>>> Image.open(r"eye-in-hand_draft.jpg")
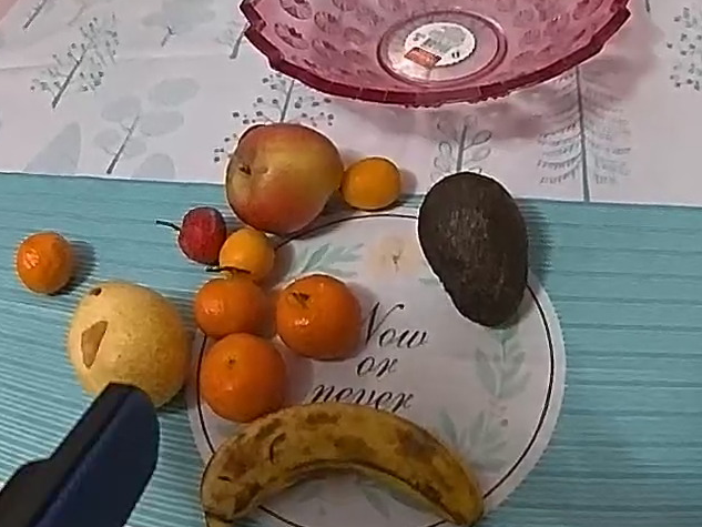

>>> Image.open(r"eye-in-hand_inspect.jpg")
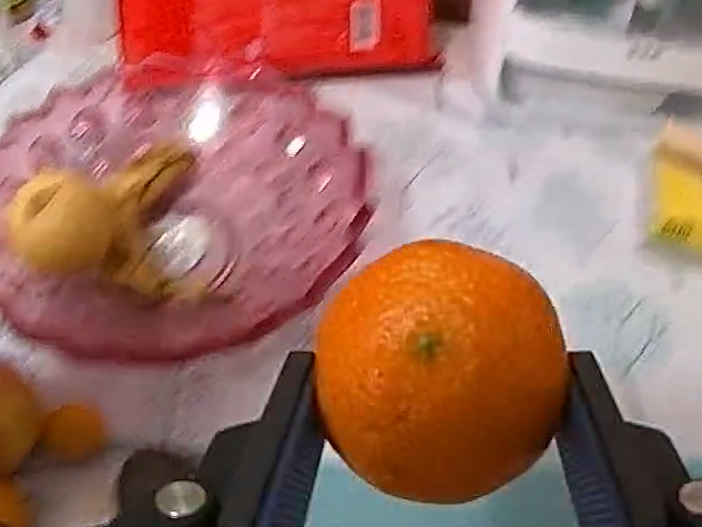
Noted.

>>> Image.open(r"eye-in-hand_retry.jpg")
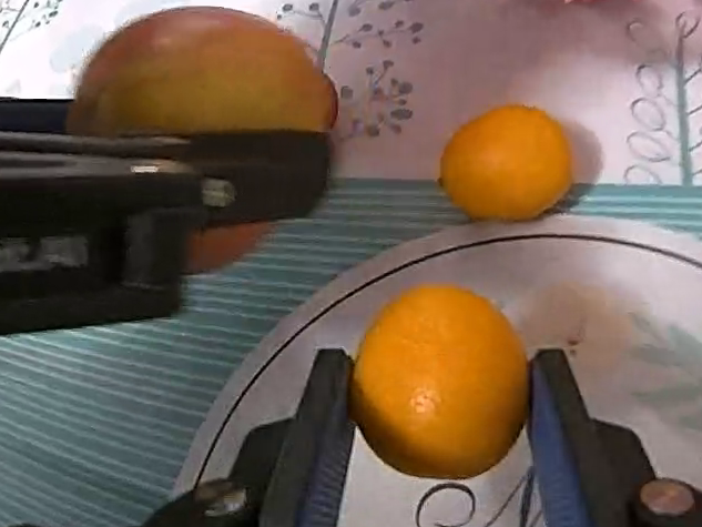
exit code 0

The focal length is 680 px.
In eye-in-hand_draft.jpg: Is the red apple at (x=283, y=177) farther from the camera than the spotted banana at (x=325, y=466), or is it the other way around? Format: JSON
{"answer": "red apple"}
